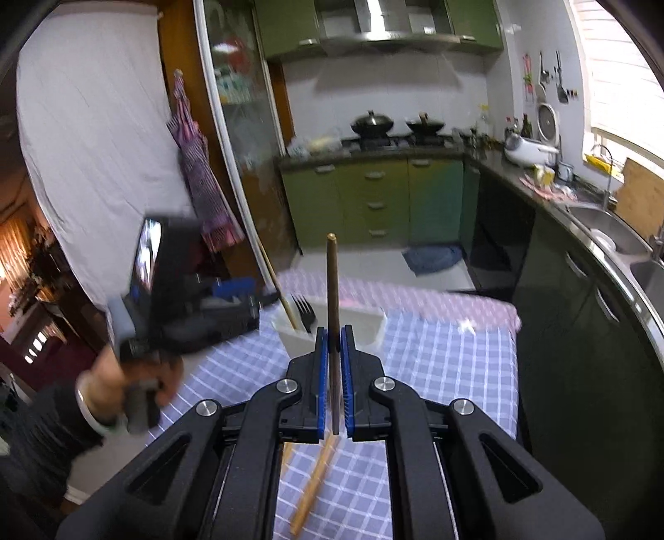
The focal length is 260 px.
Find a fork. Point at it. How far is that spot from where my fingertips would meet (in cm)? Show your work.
Where the fingertips would meet: at (331, 344), depth ≈ 12.9 cm
Fork: at (305, 310), depth ≈ 37.2 cm
Forward = object depth − fingertip depth = 37.2 − 12.9 = 24.3 cm
Right of the fingertips ≈ -3.7 cm
Down from the fingertips ≈ 1.7 cm
Distance = √(forward² + right² + down²) = √(24.3² + (-3.7)² + 1.7²) = 24.6 cm
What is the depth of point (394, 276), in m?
1.770
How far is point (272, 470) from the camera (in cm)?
5.0
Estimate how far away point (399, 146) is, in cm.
159.3
